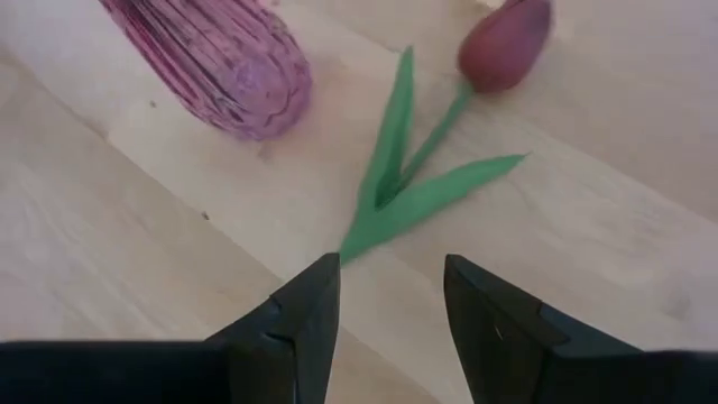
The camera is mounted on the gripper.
If a hand at the photo's centre reaches for the maroon tulip located at (505, 45), does it go right or left?
Right.

If you stood behind the camera looking the way it points, which hand would be on the side of the maroon tulip located at (505, 45): left or right?
Right.

Seen from the wrist camera, if a straight sideways move brings the gripper against the pink vase located at (220, 56), which side of the pink vase located at (220, 56), right or left, gets touched?
Right.

